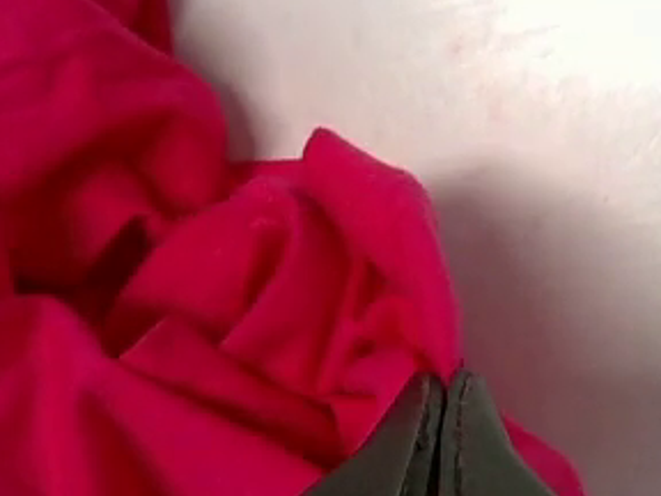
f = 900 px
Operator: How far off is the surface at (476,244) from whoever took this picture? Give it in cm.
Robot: Approximately 24.6 cm
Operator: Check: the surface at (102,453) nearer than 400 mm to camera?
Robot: Yes
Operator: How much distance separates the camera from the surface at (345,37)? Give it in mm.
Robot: Approximately 257 mm
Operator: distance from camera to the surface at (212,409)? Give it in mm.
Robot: Approximately 237 mm
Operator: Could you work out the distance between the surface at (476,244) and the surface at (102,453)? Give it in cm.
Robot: Approximately 11.1 cm
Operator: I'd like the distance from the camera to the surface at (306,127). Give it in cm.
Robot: Approximately 26.7 cm
